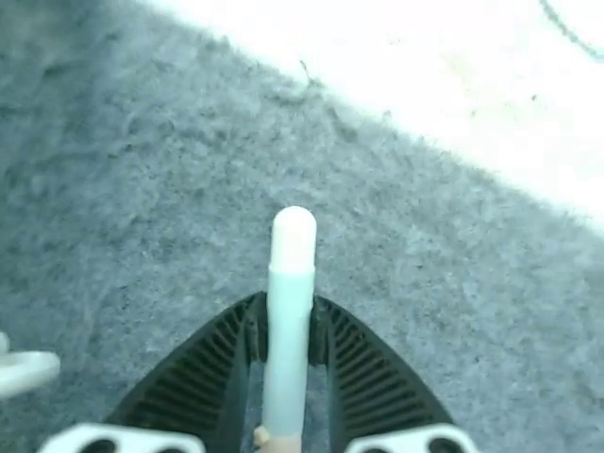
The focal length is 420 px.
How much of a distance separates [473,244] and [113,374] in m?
0.14

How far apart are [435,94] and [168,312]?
0.396 feet

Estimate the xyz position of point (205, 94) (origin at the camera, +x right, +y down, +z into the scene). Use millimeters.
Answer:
(-37, -45, 146)

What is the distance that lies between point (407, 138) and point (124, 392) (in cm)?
13.6

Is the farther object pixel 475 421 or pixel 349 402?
pixel 475 421

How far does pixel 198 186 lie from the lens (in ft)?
0.49

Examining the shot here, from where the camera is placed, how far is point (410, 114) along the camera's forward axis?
147 mm

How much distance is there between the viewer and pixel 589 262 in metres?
0.15

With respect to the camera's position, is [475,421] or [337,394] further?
[475,421]

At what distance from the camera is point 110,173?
0.483ft

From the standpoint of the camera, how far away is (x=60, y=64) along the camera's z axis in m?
0.14

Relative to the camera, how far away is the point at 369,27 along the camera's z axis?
0.474 feet

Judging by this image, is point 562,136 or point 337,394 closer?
point 337,394

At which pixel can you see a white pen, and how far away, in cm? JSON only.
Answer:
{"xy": [292, 274], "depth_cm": 12.2}

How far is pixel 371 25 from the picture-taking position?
0.474 feet

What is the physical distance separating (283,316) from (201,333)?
0.03 m

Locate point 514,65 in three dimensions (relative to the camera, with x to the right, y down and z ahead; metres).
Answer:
(0.069, -0.055, 0.146)

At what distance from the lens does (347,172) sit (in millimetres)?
148
